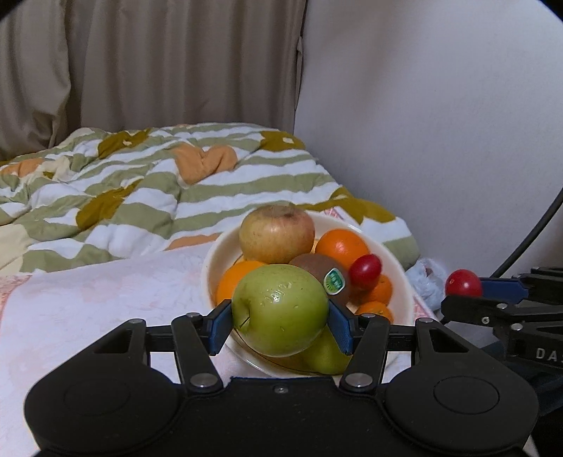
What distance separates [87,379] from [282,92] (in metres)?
1.385

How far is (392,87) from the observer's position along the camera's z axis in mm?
672

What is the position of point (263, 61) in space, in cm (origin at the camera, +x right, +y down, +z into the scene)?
(-9.6, -91.4, 107.8)

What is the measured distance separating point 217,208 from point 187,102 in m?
0.802

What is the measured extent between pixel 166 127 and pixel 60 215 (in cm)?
69.2

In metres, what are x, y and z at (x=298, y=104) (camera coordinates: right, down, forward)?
(0.077, -0.697, 1.169)

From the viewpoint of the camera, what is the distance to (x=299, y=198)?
0.728 metres

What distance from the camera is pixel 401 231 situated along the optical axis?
1.719 ft

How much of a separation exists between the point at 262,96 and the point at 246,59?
22.6cm

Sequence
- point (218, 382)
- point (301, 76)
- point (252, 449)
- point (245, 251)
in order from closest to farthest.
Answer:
point (252, 449) → point (218, 382) → point (245, 251) → point (301, 76)

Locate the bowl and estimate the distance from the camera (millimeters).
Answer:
(401, 278), 253 millimeters

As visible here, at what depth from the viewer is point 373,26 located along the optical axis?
2.065 feet

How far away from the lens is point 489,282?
0.503ft

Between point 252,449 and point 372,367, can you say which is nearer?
point 252,449

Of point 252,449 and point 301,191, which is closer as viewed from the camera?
point 252,449

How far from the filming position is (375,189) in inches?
34.42

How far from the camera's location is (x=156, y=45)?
2.686 ft

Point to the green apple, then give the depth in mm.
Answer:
(280, 308), 125 mm

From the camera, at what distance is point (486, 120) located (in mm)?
443
